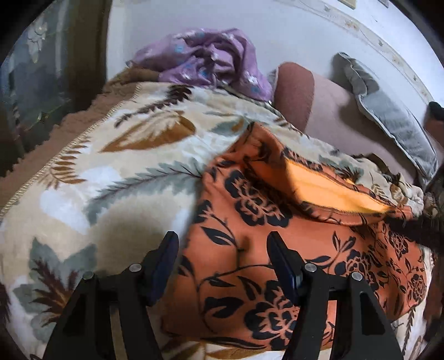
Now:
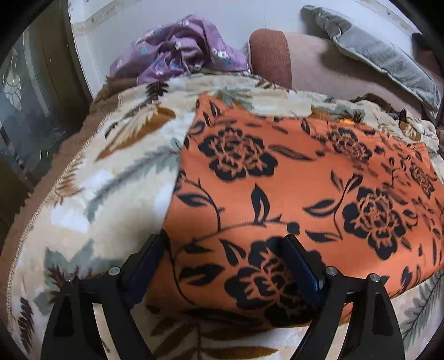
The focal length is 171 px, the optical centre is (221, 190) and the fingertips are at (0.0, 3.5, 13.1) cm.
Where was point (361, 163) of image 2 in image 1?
[355, 226]
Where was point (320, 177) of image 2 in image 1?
[324, 235]
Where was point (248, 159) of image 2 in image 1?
[269, 206]
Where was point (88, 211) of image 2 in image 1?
[89, 211]
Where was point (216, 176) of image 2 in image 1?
[238, 216]
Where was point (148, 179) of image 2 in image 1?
[163, 196]
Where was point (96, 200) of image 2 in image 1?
[99, 200]
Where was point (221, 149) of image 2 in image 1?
[245, 191]
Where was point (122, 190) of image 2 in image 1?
[132, 199]
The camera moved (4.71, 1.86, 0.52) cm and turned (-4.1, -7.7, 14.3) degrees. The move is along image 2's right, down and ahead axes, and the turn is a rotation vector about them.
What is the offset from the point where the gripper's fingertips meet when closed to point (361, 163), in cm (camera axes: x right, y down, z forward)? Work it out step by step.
In image 1: (355, 226)
Lens distortion: too large to triangulate
Depth by eye ≈ 15.1 cm
Right of the camera ≈ 16.7 cm
Down from the camera ≈ -3.2 cm
From the fingertips = (right, down, depth) - fingertips = (16.7, -3.2, 15.1) - (0.0, 3.5, 13.1) = (16.7, -6.7, 2.0) cm
Between the fingers? no
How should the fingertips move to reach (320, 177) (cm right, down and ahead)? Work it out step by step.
In image 1: (324, 235)
Lens distortion: too large to triangulate
Depth by eye ≈ 13.8 cm
Right of the camera ≈ 9.1 cm
Down from the camera ≈ -1.2 cm
From the fingertips = (right, down, depth) - fingertips = (9.1, -1.2, 13.8) - (0.0, 3.5, 13.1) = (9.1, -4.7, 0.7) cm
Between the fingers? no
